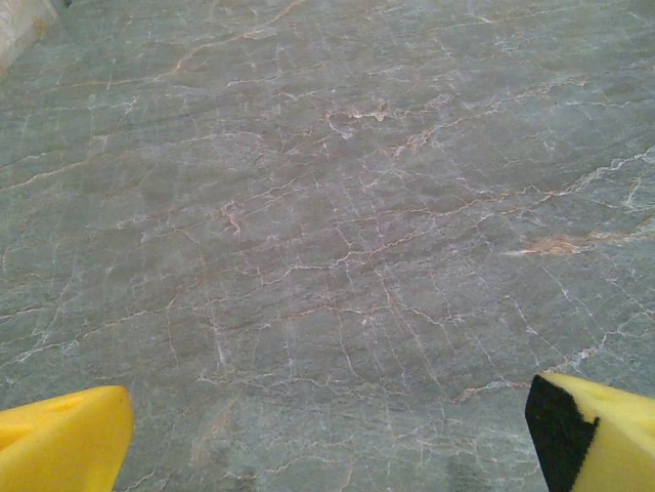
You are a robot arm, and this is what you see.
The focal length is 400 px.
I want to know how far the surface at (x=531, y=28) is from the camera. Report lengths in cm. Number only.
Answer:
28.7
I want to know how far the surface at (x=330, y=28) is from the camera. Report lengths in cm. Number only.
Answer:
31.2
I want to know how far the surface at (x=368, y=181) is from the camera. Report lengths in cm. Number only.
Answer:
21.3
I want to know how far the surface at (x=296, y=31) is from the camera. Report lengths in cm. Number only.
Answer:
31.4
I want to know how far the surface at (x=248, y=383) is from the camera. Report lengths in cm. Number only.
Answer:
15.7
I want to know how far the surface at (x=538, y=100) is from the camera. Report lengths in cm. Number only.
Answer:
23.9
